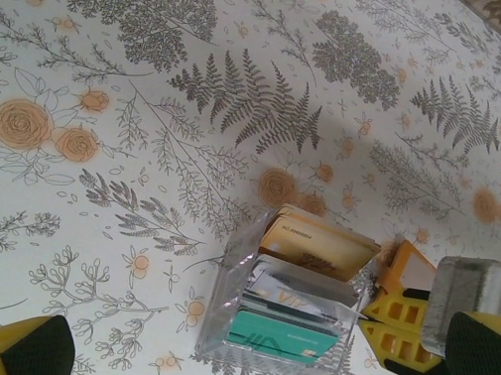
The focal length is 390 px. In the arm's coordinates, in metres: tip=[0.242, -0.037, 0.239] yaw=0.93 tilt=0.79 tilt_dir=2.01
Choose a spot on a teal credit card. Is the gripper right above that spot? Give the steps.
Teal credit card: pixel (273, 336)
Spot straight below the gripper: (130, 297)
Offset right in the picture: about 0.101 m
Offset up in the picture: about -0.030 m
Picture right, in the arm's axes = (cos(yaw), sin(yaw)) = (cos(0.93), sin(0.93)) = (0.598, 0.802)
Picture up, in the arm's axes = (-sin(yaw), cos(yaw)) = (-0.802, 0.598)
Move = offset right * picture right + offset up * picture up = 0.101 * (0.598, 0.802) + (-0.030) * (-0.802, 0.598) = (0.084, 0.063) m
Target = tip + move = (0.242, -0.037) + (0.084, 0.063) = (0.326, 0.026) m
Length of the move = sqrt(0.084^2 + 0.063^2) = 0.105 m
Lined up (within 0.02 m)? 0.105 >= 0.02, so no
